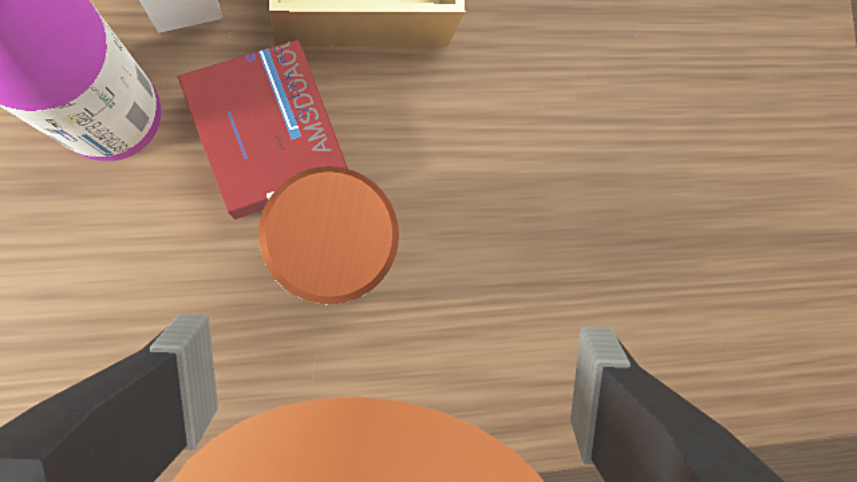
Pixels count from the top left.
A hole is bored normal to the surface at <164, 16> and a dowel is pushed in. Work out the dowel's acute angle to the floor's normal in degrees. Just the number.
90
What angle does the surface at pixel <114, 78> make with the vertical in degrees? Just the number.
0
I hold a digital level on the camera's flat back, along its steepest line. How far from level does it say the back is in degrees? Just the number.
11
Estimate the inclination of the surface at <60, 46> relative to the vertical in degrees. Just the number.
29
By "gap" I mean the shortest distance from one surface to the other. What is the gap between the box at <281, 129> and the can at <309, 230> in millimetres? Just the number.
4
